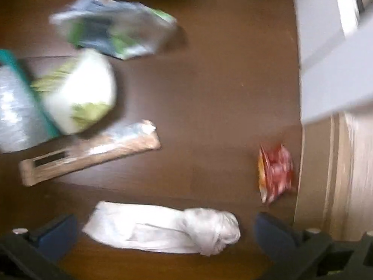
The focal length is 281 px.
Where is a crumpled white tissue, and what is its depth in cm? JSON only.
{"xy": [167, 228], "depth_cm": 26.0}
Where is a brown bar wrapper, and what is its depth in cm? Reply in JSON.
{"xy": [92, 153], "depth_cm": 27.7}
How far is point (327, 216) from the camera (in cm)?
22.2
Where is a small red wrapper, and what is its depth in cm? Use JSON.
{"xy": [274, 172], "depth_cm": 26.8}
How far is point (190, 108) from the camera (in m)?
0.279
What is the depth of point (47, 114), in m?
0.272
